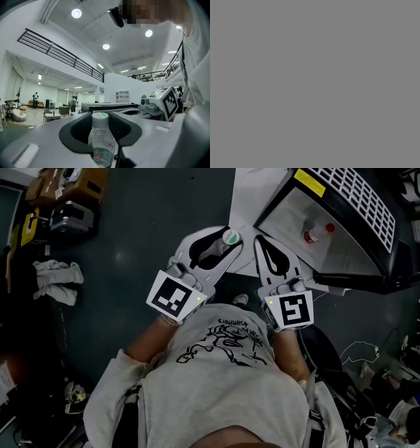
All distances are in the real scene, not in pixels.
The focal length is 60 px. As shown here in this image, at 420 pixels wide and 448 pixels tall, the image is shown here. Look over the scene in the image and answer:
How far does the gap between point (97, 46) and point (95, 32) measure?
1.298 meters

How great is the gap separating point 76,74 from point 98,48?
3.634m

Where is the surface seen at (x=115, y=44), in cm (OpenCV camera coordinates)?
(101.9, -351.3, 444.2)

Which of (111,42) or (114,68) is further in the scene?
(114,68)

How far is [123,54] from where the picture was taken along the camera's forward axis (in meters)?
5.515

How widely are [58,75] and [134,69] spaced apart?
8.722 m

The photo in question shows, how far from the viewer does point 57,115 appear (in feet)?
5.498

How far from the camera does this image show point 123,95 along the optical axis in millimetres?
4017

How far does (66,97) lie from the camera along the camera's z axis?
6383mm

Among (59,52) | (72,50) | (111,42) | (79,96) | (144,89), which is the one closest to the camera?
(59,52)

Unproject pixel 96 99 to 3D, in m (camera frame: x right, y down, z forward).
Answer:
(-0.610, 1.170, 4.105)

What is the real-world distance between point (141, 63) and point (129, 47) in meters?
3.229

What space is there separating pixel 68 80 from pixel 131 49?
6.267 metres

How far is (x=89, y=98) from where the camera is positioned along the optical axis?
783.8 centimetres

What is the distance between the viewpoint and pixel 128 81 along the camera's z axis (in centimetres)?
423.9

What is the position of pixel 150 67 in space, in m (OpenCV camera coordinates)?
(6.631, -2.347, 6.925)

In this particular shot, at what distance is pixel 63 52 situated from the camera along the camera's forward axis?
7.426 feet

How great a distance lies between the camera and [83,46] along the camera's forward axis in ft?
11.765

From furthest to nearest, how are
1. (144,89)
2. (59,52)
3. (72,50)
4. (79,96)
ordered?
(79,96) > (144,89) > (72,50) > (59,52)

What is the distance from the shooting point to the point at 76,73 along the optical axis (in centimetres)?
277.6

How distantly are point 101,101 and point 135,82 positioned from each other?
445.9 cm

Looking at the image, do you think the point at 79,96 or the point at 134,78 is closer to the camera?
the point at 134,78

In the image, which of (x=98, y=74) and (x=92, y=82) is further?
(x=98, y=74)
